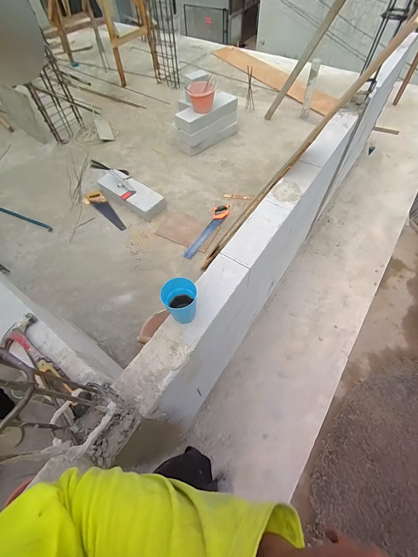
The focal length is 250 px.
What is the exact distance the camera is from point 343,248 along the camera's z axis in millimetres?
1801

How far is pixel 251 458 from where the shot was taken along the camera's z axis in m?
1.139

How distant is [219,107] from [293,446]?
266.9 cm

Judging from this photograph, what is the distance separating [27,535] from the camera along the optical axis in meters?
0.200

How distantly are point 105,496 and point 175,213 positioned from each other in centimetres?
196.2

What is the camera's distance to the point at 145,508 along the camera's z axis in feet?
0.667

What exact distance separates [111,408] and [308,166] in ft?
3.147

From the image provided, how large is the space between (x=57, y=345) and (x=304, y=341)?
1.220m

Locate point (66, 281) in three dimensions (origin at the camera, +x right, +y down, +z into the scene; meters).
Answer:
(-0.998, 0.023, 1.776)

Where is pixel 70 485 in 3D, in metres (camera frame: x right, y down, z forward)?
(-0.133, 0.199, 0.244)

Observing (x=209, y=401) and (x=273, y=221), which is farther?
(x=209, y=401)

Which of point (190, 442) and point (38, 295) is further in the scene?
point (38, 295)

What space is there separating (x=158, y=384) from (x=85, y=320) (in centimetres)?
126.4

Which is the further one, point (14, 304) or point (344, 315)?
point (344, 315)

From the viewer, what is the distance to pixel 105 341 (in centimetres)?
149.6

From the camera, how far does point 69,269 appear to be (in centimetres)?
182.5

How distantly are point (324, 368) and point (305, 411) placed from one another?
23.7 centimetres

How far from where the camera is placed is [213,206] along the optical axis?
206.5 centimetres

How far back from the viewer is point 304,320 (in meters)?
1.488

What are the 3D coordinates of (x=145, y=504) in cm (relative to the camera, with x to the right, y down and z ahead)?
(-5.2, 18.4, 20.7)

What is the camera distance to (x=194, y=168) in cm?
241.4

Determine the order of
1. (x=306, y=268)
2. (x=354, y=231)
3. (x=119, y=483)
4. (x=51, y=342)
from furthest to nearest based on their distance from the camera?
(x=354, y=231) > (x=306, y=268) > (x=51, y=342) > (x=119, y=483)

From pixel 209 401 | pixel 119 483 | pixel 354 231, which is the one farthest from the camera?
pixel 354 231
